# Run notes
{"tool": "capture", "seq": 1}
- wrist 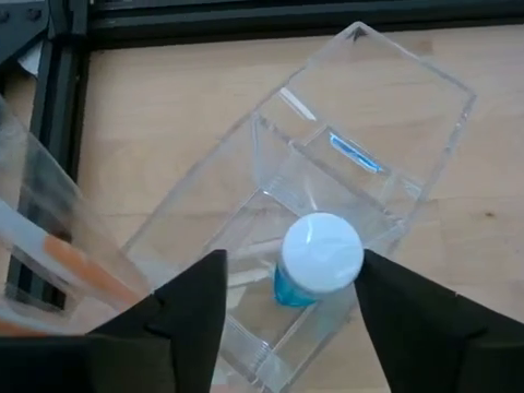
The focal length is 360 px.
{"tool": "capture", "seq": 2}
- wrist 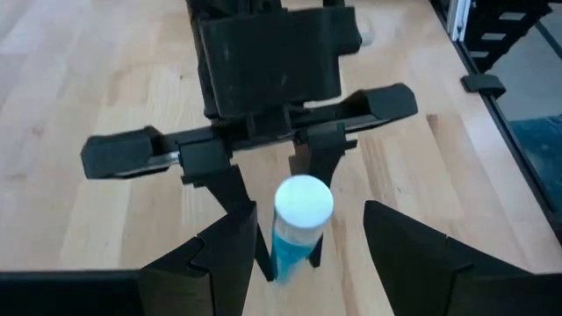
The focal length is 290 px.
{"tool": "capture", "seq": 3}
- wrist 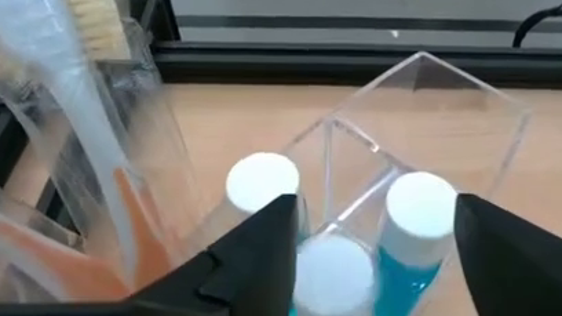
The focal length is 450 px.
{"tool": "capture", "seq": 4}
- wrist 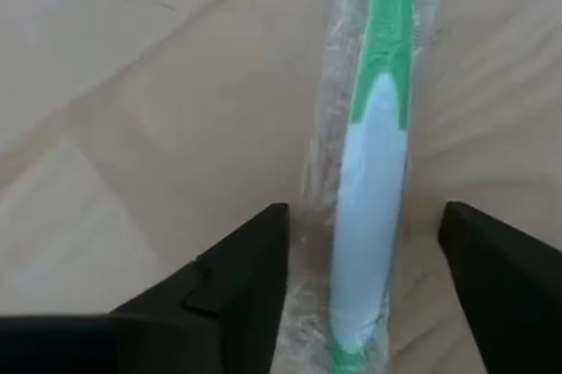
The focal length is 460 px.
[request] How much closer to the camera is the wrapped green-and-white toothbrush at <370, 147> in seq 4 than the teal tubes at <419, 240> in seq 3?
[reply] 0.034 meters
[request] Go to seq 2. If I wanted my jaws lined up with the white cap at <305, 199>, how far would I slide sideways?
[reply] 0.002 meters to the left
